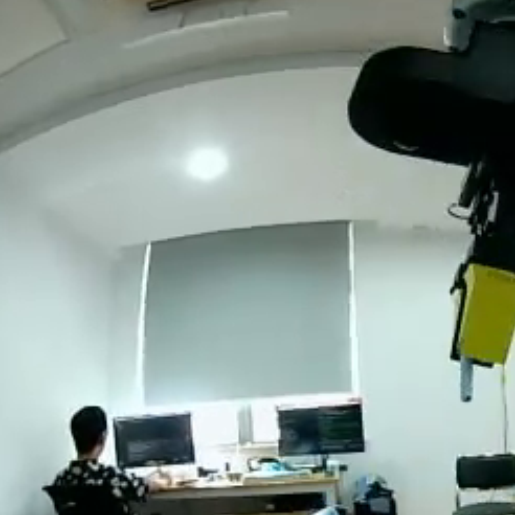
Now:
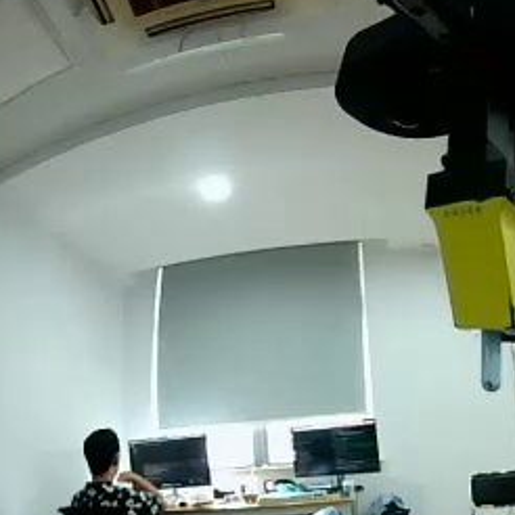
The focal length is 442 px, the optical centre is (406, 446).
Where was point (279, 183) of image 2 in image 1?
[272, 161]
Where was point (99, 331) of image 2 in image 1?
[86, 308]
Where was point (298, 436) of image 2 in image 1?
[283, 415]
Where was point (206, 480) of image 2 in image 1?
[190, 458]
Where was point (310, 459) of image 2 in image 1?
[295, 438]
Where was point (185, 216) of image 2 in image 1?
[176, 193]
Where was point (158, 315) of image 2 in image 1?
[145, 291]
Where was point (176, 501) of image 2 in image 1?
[160, 479]
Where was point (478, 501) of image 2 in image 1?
[462, 484]
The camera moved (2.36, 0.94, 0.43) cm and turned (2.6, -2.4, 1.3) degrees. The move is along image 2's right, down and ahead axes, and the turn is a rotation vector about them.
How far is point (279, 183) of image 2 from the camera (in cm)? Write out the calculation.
Same point in image 1: (272, 161)
Lens distortion: too large to triangulate
Estimated depth ≈ 206.0 cm
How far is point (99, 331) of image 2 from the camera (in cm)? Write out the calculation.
Same point in image 1: (86, 308)
Lens distortion: too large to triangulate
Estimated depth ≈ 243.5 cm
